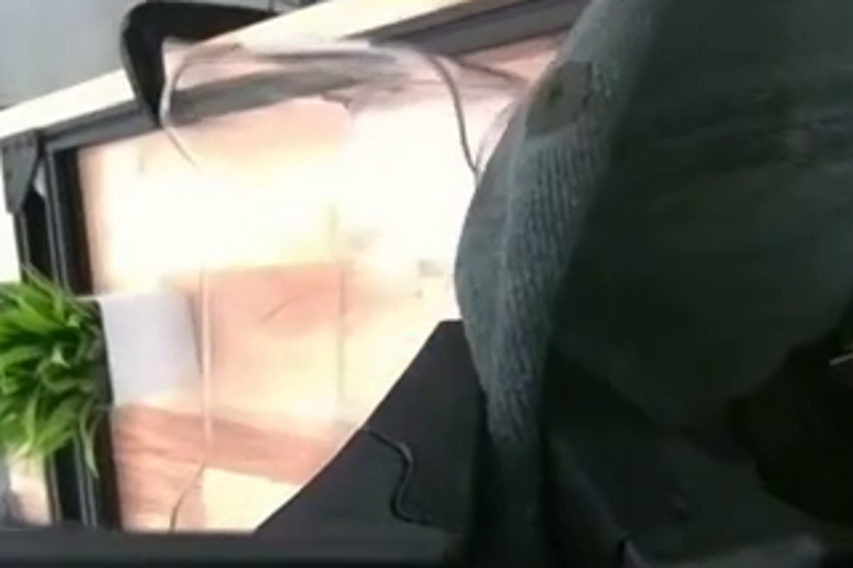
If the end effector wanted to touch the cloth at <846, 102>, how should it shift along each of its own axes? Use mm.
Move 47mm right, 29mm up and 14mm forward.
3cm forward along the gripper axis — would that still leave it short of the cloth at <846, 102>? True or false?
False
